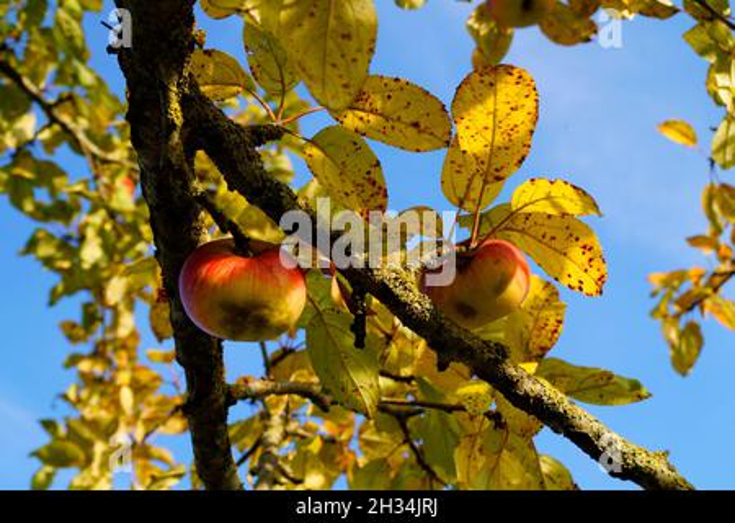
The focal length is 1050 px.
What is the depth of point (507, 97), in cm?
56.3
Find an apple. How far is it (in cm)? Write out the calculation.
Position in the image: (242, 291)
Opposite edges: (178, 278), (304, 303)
Span in pixels = sqrt((304 - 178)^2 + (303 - 278)^2) = 128 px
Actual span ≈ 6.9 cm
Distance from the camera = focal length * actual span / span in pixels = 1050 * 6.9 / 128 = 56.6 cm
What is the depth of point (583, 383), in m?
0.652
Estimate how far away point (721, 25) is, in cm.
71.4
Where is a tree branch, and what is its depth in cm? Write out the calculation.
Position in the image: (420, 309)
Opposite edges: (185, 113), (690, 486)
Span in pixels = sqrt((690 - 185)^2 + (486 - 113)^2) = 628 px
Actual span ≈ 32.5 cm
Distance from the camera = focal length * actual span / span in pixels = 1050 * 32.5 / 628 = 54.3 cm
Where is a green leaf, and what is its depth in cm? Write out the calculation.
Position in the image: (592, 383)
Opposite edges: (538, 370), (647, 397)
Span in pixels = sqrt((647 - 538)^2 + (397 - 370)^2) = 112 px
Actual span ≈ 7.0 cm
Distance from the camera = focal length * actual span / span in pixels = 1050 * 7.0 / 112 = 65.6 cm
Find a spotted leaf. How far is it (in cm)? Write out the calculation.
Position in the image: (397, 115)
Opposite edges: (335, 111), (451, 129)
Span in pixels = sqrt((451 - 335)^2 + (129 - 111)^2) = 117 px
Actual span ≈ 6.4 cm
Distance from the camera = focal length * actual span / span in pixels = 1050 * 6.4 / 117 = 57.4 cm
